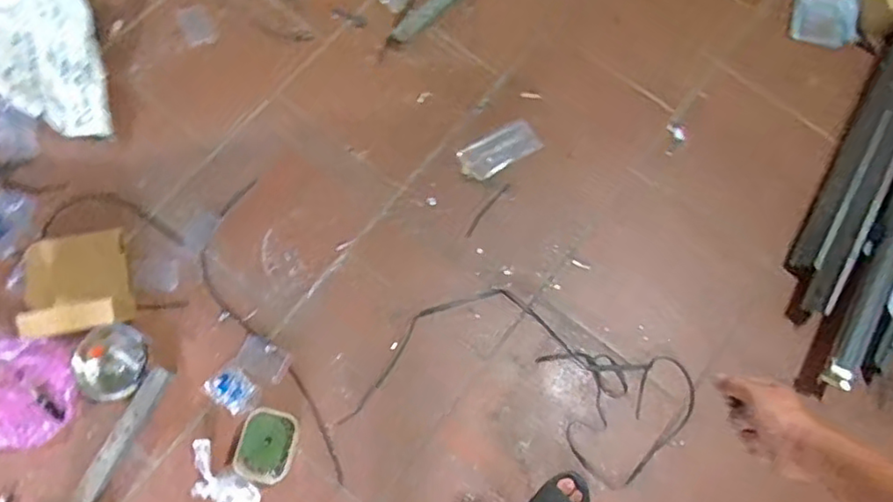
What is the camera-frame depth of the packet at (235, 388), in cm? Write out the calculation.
Edge pixels: (214, 374), (250, 408)
Physical size across the line of sight ≈ 10.5 cm
Apparent size = √((250 − 214)² + (408 − 374)²) = 50 px
Focal length ≈ 620 px
Distance from the camera = focal length × physical size ÷ apparent size = 620 × 10.5 ÷ 50 = 130.2 cm
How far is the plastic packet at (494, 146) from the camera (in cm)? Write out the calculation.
Edge pixels: (461, 171), (534, 130)
Physical size across the line of sight ≈ 20.2 cm
Apparent size = √((534 − 461)² + (171 − 130)²) = 84 px
Distance from the camera = focal length × physical size ÷ apparent size = 620 × 20.2 ÷ 84 = 149.1 cm
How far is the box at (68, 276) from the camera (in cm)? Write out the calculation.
Edge pixels: (15, 320), (136, 301)
Physical size across the line of sight ≈ 25.9 cm
Apparent size = √((136 − 15)² + (320 − 301)²) = 122 px
Distance from the camera = focal length × physical size ÷ apparent size = 620 × 25.9 ÷ 122 = 131.6 cm
